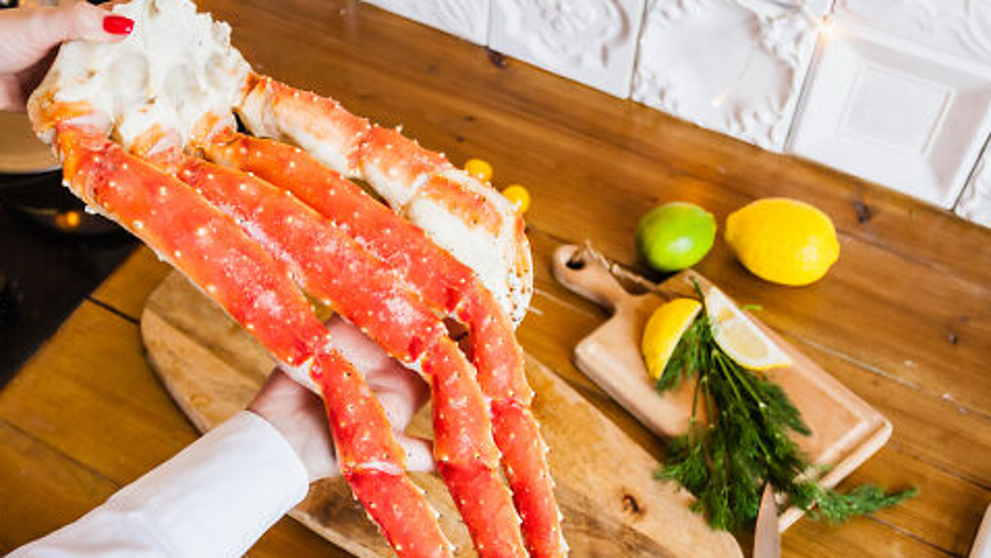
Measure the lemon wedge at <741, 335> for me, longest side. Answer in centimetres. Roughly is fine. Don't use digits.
seven centimetres

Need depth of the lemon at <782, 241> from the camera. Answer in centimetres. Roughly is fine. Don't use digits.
one hundred seven centimetres

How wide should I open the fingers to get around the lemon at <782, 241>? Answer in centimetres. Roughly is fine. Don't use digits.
six centimetres

